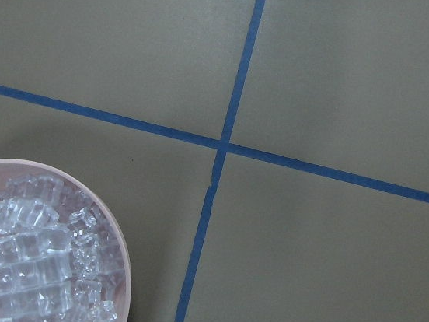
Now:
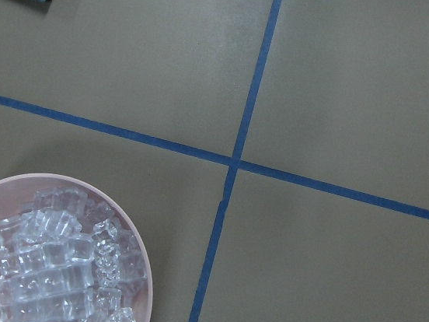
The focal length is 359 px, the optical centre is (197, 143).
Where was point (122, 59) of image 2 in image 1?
[101, 37]
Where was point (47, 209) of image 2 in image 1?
[19, 198]
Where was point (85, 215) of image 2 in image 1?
[60, 204]
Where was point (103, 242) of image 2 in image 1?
[80, 232]
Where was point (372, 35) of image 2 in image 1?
[371, 5]
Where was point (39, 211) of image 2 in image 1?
[11, 200]
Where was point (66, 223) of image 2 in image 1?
[40, 212]
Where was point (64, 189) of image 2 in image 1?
[38, 176]
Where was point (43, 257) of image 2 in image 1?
[16, 249]
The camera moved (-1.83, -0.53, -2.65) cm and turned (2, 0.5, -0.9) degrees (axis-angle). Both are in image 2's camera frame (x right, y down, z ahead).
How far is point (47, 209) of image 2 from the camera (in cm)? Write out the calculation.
In image 1: (19, 198)
Lens distortion: small
Without the rotation = (19, 198) rotated by (-2, -0.5, 0.9) degrees = (13, 208)
Shift in x = 13 - 47 = -34 px
Pixels from centre = 13 - 197 = -184 px
Depth = (focal length · move right - pixels from centre · move ahead) / shift = (359 · (-1.83) - (-184) · (-2.65)) / (-34) = (-656.97 - 487.6) / (-34) = -1144.57 / (-34) = 33.7 cm
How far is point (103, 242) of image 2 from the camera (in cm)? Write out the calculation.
In image 1: (80, 232)
Lens distortion: small
Without the rotation = (80, 232) rotated by (-2, -0.5, 0.9) degrees = (74, 244)
Shift in x = 74 - 103 = -29 px
Pixels from centre = 74 - 197 = -123 px
Depth = (focal length · move right - pixels from centre · move ahead) / shift = (359 · (-1.83) - (-123) · (-2.65)) / (-29) = (-656.97 - 325.95) / (-29) = -982.92 / (-29) = 33.9 cm
